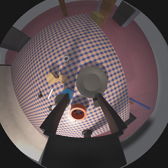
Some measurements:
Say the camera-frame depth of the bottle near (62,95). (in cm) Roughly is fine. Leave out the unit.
19
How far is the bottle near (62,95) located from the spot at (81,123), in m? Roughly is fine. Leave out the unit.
0.31
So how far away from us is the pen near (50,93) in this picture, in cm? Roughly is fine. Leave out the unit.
31
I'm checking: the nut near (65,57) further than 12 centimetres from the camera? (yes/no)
Yes.
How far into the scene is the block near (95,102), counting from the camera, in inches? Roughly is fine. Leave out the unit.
12
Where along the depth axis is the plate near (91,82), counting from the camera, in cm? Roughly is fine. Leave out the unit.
31
